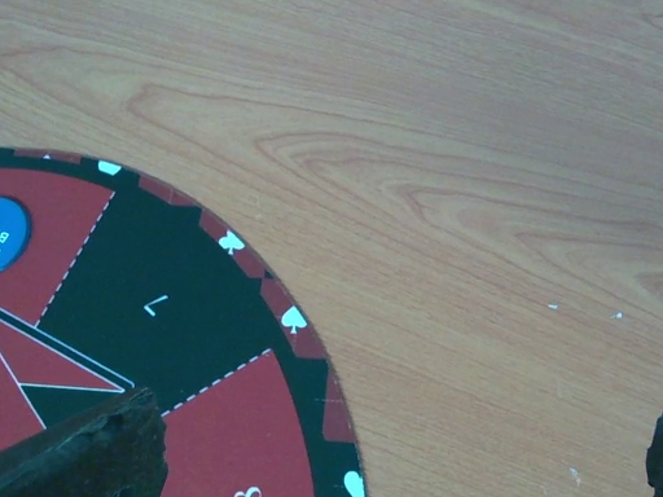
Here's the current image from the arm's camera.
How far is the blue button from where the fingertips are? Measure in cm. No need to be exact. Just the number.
31

